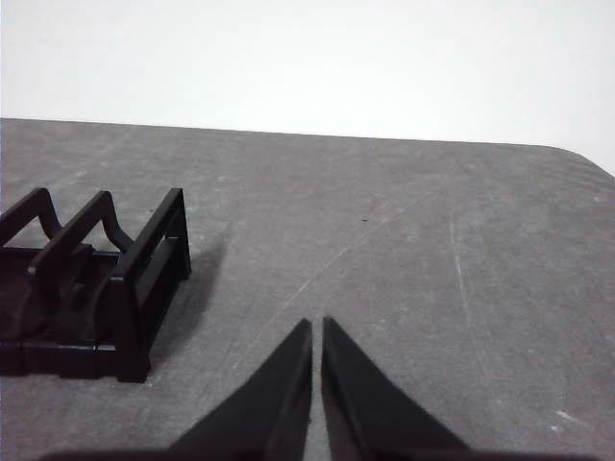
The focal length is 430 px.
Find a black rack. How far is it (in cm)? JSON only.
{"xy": [103, 331], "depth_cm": 27.0}
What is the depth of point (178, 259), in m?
0.345
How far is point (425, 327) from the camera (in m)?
0.324
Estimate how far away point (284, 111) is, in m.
0.701
